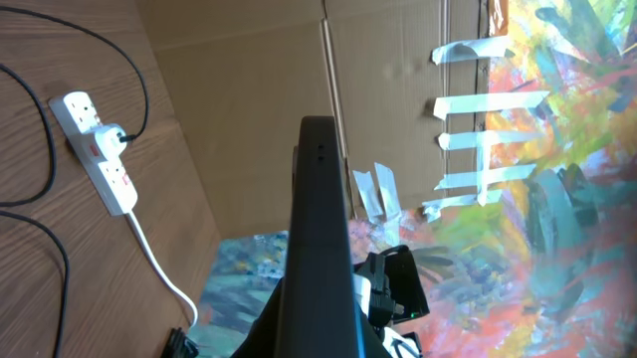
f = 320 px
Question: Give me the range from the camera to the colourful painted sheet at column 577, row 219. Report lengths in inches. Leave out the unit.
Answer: 43.8

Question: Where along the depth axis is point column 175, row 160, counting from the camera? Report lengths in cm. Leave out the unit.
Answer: 83.4

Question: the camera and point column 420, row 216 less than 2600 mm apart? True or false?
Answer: true

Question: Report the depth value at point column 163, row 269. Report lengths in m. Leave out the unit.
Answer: 0.682

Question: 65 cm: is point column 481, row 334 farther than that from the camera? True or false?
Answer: true

